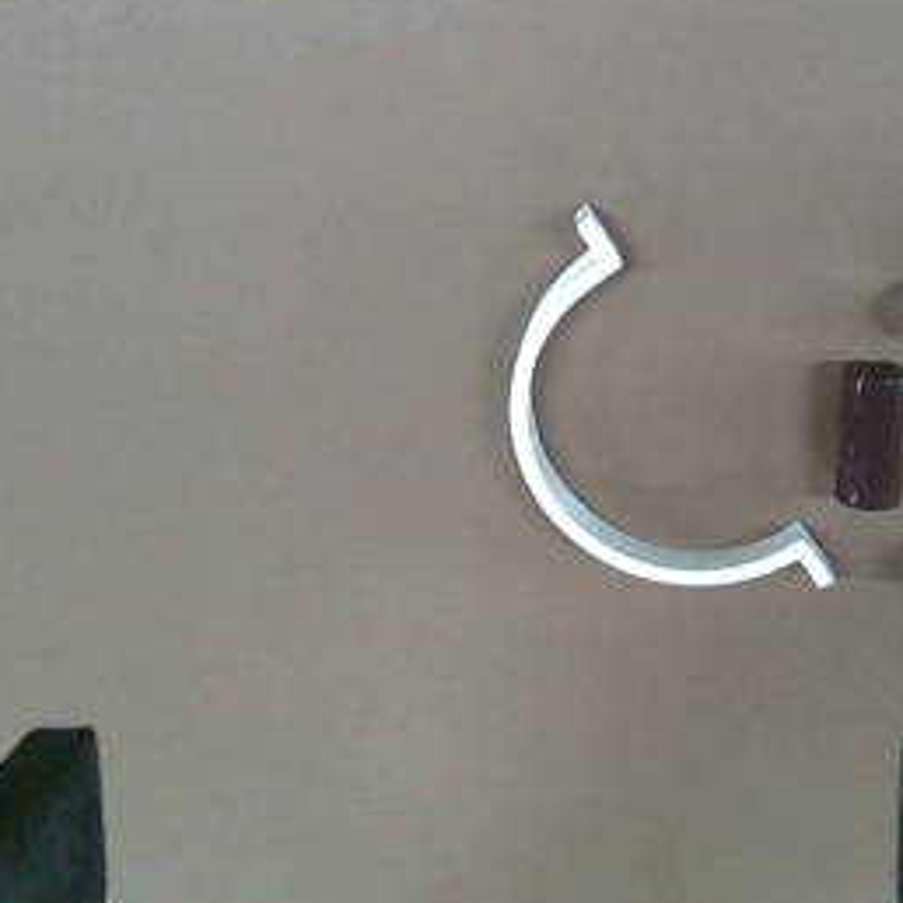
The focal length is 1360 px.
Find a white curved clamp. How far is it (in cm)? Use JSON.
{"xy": [719, 565], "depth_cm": 61.3}
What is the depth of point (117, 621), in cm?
65.4
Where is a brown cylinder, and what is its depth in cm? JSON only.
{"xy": [873, 386], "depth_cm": 58.0}
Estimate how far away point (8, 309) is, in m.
0.621
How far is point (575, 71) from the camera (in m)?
0.584
